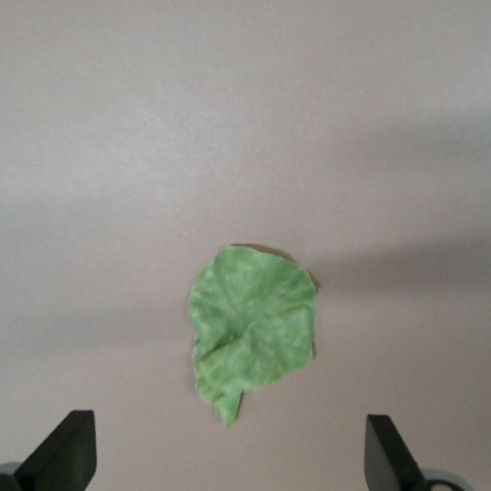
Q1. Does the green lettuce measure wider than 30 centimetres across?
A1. Nope.

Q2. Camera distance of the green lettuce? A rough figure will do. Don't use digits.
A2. Thirty-five centimetres.

